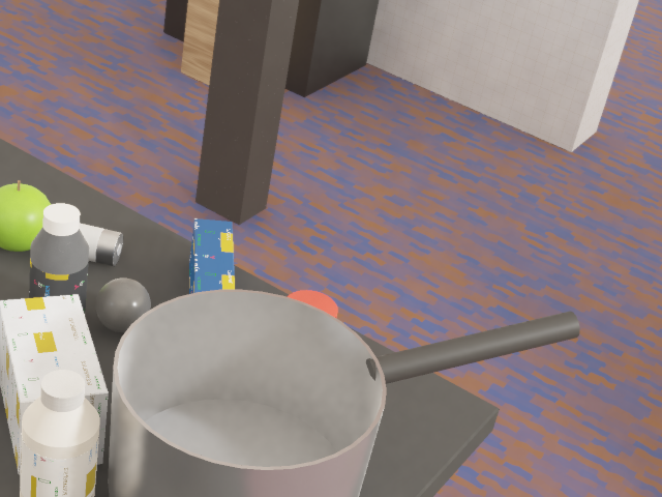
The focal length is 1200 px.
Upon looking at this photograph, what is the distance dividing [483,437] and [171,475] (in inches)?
13.82

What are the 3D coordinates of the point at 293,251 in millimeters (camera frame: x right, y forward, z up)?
(-82, 2607, -6)

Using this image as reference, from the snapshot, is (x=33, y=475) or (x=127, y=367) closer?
(x=33, y=475)

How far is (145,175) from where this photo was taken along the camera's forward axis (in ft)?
9.064

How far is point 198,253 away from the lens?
1.104 metres

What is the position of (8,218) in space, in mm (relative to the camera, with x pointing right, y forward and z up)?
(-297, 1106, 27)

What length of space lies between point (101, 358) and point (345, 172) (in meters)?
1.923

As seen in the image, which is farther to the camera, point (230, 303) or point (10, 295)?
point (10, 295)

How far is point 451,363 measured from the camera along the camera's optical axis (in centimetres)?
92.5

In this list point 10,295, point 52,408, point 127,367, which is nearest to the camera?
point 52,408

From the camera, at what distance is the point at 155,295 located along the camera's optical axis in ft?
3.687

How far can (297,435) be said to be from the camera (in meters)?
0.993

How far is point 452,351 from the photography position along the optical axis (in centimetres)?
92.3

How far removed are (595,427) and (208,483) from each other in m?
1.599

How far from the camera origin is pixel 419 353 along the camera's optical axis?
0.919m

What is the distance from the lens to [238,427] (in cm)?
98.9

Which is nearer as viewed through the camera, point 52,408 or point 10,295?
point 52,408

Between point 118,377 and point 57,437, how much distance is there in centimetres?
5.8

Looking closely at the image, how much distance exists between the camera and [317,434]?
3.273 feet

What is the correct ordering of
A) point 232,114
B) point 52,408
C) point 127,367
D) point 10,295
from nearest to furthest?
1. point 52,408
2. point 127,367
3. point 10,295
4. point 232,114

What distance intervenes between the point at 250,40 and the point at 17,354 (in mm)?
1597

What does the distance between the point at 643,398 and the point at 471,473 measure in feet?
1.529

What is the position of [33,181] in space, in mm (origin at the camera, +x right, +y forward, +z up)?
(-309, 1250, 69)
